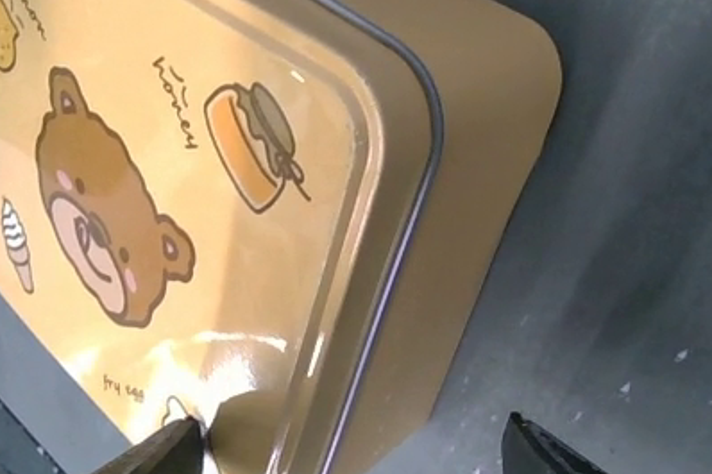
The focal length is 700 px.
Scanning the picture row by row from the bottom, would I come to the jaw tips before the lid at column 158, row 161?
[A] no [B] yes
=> B
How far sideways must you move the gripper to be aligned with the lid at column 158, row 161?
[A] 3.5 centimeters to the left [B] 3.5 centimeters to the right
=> A
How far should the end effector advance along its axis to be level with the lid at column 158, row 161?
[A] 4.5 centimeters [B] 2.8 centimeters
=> B
